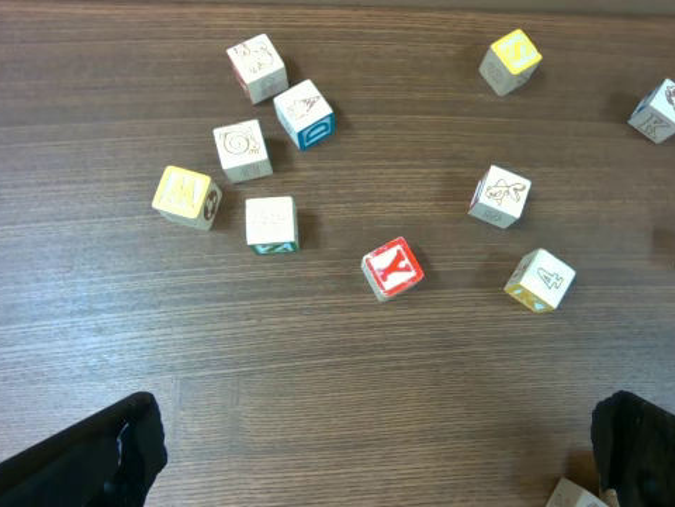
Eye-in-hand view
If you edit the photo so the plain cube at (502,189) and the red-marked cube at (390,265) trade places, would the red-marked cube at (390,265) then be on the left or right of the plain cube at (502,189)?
right
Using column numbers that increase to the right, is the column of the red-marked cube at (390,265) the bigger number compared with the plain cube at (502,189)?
no
